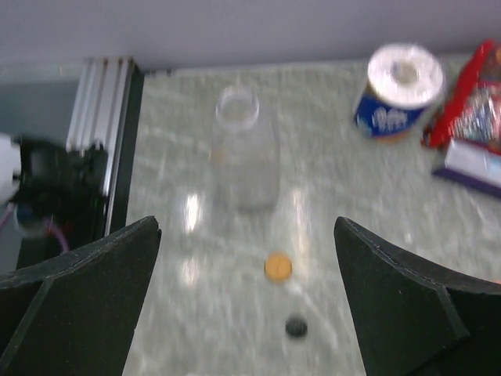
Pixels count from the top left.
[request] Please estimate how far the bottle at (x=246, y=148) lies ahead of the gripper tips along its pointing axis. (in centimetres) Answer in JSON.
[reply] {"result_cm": 15.3}
